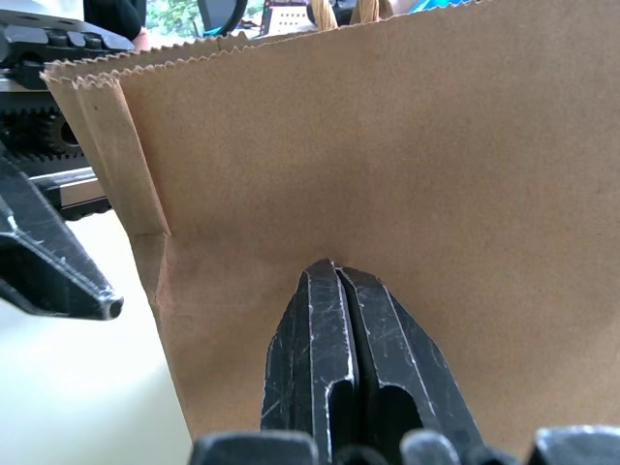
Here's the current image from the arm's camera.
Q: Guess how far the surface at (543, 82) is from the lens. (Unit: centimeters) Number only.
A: 9.7
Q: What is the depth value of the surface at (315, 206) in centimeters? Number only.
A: 9.6
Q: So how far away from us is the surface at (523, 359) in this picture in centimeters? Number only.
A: 11.4
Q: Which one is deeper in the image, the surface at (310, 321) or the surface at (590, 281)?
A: surface at (590, 281)
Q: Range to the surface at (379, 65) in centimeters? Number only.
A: 9.0
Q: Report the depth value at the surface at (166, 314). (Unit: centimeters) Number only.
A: 9.7
